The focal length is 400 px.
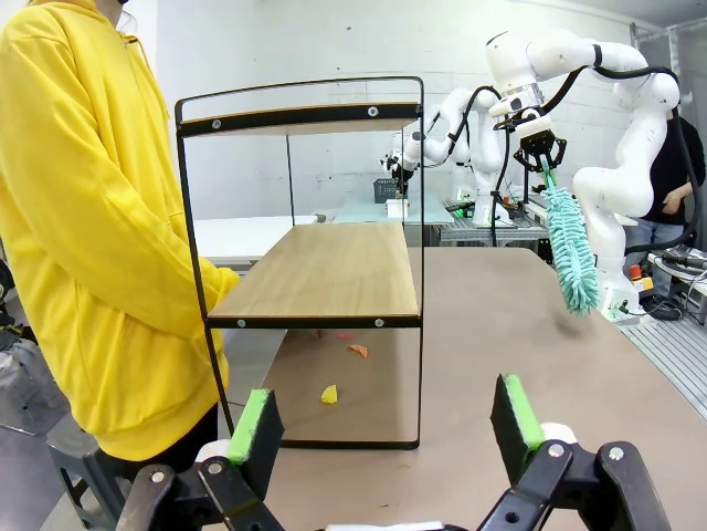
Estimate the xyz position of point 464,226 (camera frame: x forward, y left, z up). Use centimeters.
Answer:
(205.5, -54.6, 31.8)

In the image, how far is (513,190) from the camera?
2.844m

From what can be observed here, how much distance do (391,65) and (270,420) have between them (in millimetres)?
3665

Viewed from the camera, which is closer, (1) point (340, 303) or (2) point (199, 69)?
(1) point (340, 303)

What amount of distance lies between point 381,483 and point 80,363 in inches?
14.11

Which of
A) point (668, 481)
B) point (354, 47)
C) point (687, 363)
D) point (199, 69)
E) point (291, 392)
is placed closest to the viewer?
point (668, 481)

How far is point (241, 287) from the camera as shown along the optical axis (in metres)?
0.424

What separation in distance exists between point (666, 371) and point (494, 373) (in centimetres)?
50.8

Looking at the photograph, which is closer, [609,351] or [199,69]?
[609,351]

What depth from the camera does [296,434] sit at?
0.430m

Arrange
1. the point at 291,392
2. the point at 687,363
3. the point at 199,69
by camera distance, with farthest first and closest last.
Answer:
the point at 199,69, the point at 687,363, the point at 291,392

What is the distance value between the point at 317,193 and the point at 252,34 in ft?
5.274

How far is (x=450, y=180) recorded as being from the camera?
319.5cm

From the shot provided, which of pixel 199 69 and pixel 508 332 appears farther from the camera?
pixel 199 69

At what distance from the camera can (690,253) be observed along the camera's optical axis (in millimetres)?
1054

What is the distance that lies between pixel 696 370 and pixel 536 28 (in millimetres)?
3601

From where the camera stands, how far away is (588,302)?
1.878 ft

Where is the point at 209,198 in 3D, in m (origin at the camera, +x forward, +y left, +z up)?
(2.227, 0.911, 0.523)

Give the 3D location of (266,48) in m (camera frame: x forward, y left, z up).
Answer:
(3.135, 0.870, 2.174)

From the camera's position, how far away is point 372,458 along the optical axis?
39.0cm

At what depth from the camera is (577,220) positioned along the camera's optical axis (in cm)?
64.7

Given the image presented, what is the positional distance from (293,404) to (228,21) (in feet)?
9.679

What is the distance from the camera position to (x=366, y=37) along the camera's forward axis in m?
3.095
